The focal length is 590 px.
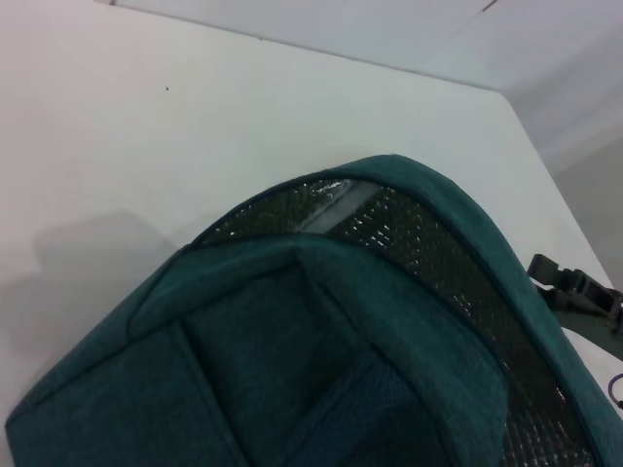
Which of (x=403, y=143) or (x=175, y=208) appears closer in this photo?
(x=175, y=208)

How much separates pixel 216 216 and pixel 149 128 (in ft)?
0.236

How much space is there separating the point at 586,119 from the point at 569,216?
451mm

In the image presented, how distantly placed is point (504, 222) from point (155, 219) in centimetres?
47.3

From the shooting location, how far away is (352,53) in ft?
2.009

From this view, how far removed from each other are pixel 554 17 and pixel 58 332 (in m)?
0.663

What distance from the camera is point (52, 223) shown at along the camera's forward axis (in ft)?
1.031

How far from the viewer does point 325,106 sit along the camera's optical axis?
551 mm

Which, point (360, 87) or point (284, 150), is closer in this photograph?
point (284, 150)

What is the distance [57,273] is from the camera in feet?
0.996

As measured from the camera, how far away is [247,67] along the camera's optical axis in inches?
19.51

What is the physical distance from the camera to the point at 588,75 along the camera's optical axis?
0.953 metres

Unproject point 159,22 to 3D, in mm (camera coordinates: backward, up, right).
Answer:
(-445, 159, -109)

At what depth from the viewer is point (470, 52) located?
0.715m

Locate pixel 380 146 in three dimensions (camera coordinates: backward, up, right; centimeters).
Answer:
(-58.8, 8.9, 7.4)

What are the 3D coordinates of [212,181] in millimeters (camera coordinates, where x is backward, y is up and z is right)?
(-408, 38, -64)

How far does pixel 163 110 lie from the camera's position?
40.7 cm

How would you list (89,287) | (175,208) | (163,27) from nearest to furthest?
(89,287) < (175,208) < (163,27)

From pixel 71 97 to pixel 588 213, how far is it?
1513mm

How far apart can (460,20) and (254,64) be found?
0.259m

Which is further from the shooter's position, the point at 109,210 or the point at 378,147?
the point at 378,147

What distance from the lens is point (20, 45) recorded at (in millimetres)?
352

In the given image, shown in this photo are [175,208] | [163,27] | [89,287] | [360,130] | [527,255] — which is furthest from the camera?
[527,255]
